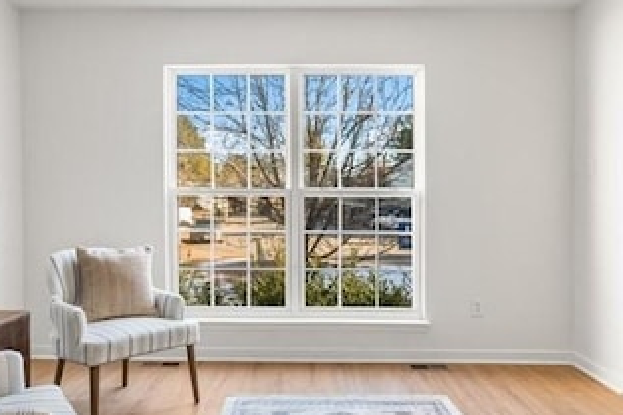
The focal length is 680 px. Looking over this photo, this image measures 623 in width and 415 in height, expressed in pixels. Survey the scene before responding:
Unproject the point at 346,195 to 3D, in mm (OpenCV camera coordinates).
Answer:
(251, -86, 4986)

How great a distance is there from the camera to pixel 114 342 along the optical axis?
3450 mm

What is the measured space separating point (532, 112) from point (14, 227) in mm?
3758

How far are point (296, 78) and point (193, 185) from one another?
1.09 meters

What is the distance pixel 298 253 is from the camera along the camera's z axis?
16.3 ft

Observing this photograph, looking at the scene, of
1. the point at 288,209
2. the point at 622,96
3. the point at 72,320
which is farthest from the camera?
the point at 288,209

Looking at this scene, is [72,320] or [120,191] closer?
[72,320]

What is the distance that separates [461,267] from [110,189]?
2583 mm

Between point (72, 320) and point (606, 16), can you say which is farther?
point (606, 16)

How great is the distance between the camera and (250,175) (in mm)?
4988

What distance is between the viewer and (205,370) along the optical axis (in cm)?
456

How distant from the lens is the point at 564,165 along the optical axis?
193 inches

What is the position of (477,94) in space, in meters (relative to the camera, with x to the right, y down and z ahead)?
(1.18, -0.81, 4.89)

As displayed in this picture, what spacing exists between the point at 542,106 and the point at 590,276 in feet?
4.08

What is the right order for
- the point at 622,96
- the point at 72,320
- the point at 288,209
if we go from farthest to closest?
the point at 288,209 > the point at 622,96 > the point at 72,320

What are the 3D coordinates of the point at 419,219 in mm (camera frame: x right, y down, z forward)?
(787, 89, 4973)

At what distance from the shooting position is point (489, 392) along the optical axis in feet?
13.5

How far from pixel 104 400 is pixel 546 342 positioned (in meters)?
3.06

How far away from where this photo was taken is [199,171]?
499 centimetres

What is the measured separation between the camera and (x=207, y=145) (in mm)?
5000

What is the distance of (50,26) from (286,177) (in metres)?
2.01

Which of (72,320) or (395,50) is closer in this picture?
(72,320)

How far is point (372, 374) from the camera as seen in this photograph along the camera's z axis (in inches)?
178
